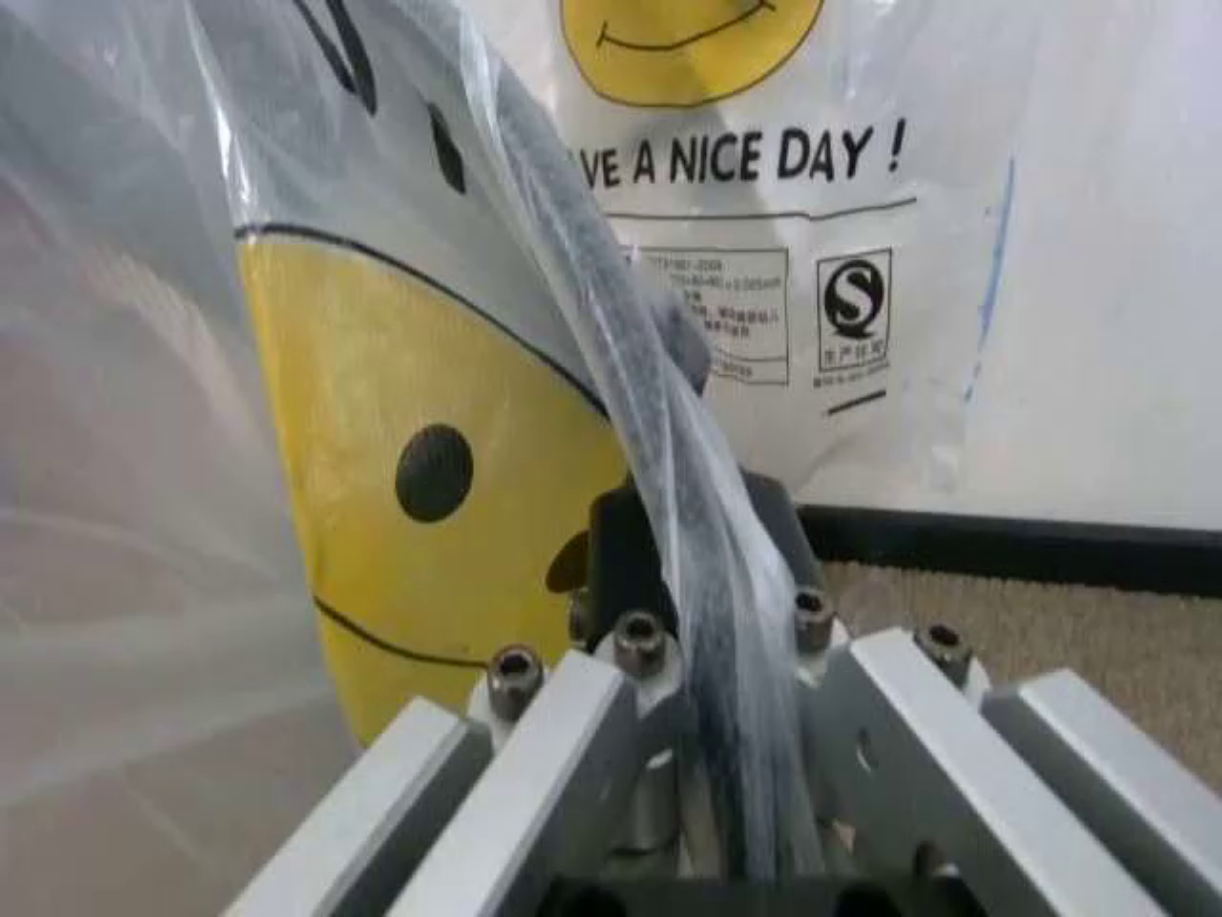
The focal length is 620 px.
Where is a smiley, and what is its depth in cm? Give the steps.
Pixel: (642, 52)
Endpoints: (571, 53), (789, 53)
Span in the image = 789 − 571 = 218 px
Actual span ≈ 13.3 cm
Depth = focal length × actual span ÷ span in the image = 620 × 13.3 ÷ 218 = 37.8 cm
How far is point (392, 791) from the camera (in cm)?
6.8
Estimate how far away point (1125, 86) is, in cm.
32.9
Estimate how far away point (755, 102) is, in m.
0.36
